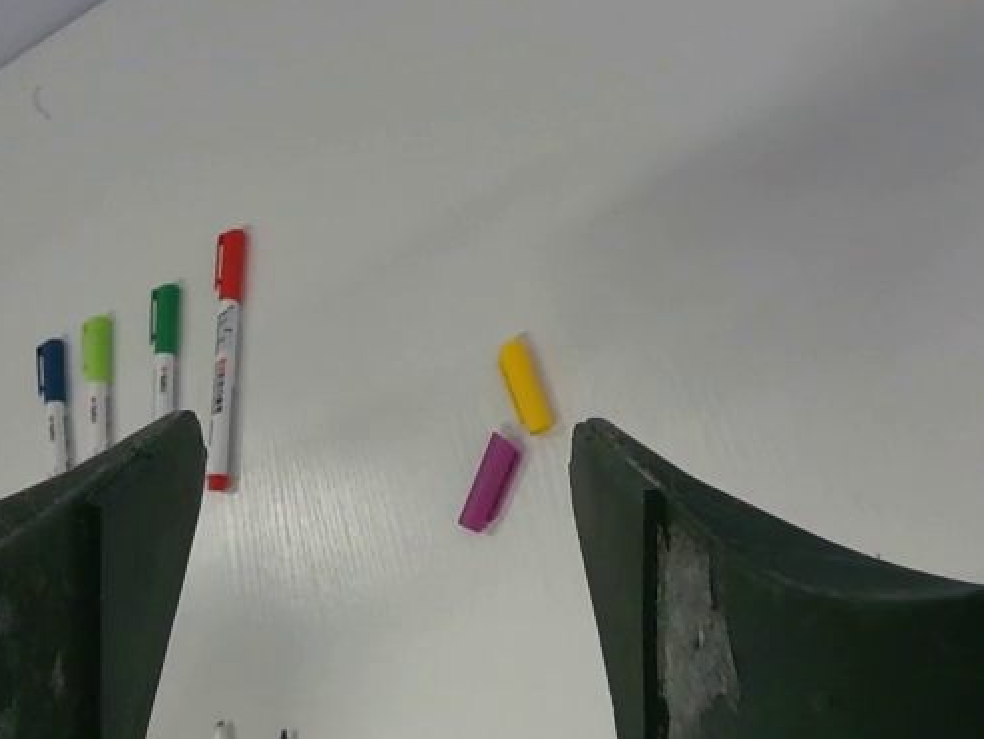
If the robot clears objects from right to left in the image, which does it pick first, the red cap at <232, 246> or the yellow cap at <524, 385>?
the yellow cap
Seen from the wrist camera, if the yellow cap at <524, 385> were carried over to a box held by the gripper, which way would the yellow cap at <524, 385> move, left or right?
left
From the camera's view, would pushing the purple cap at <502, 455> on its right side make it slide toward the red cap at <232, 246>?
yes
